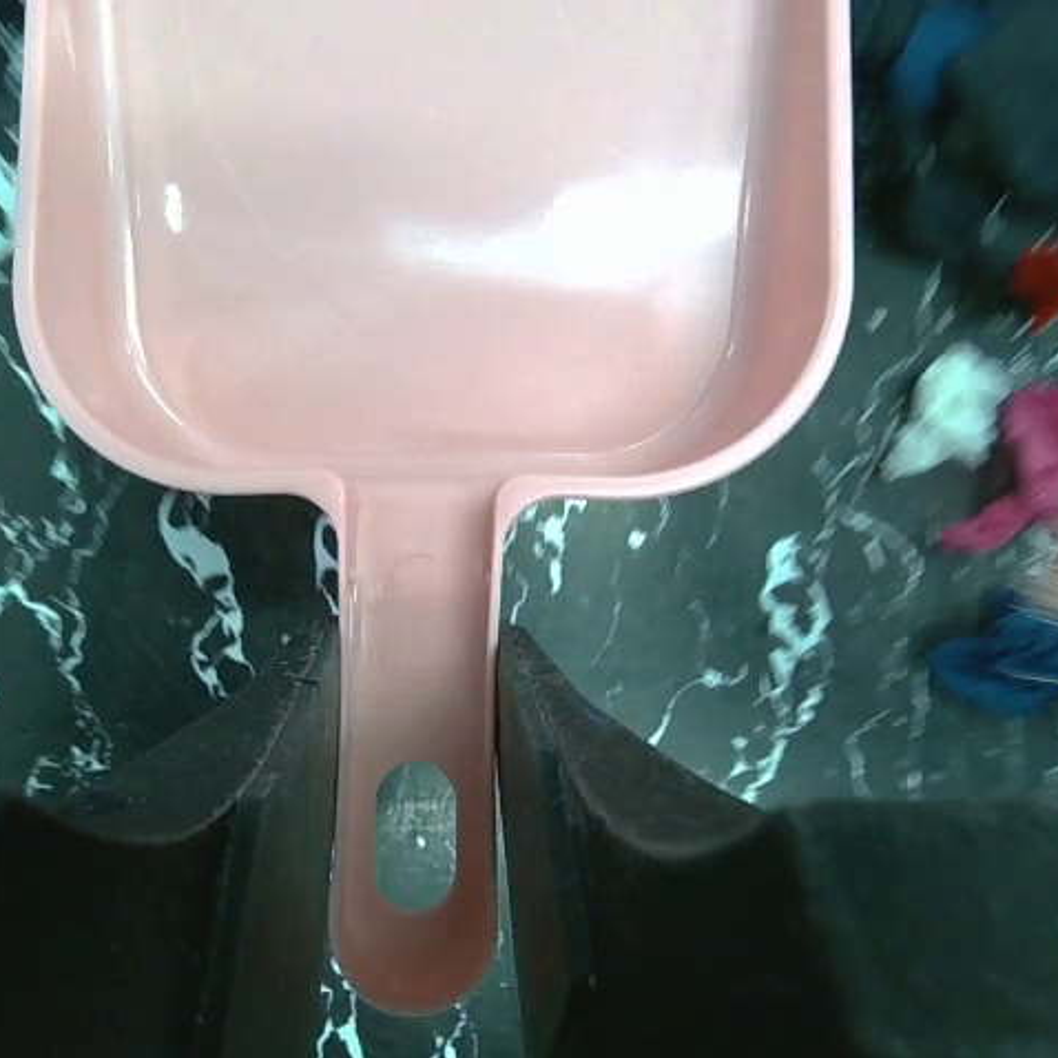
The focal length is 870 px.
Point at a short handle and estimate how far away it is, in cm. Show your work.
Position in the image: (419, 565)
Edges: (414, 1012), (417, 483)
Size in pixels = sqrt((417 - 414)^2 + (1012 - 483)^2) = 529 px
True size ≈ 8.2 cm
Distance = focal length * true size / size in pixels = 870 * 8.2 / 529 = 13.5 cm
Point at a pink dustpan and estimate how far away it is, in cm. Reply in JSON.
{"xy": [419, 266], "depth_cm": 16.9}
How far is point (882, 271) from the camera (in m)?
0.328
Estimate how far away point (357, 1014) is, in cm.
30.2
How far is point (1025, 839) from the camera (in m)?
0.033
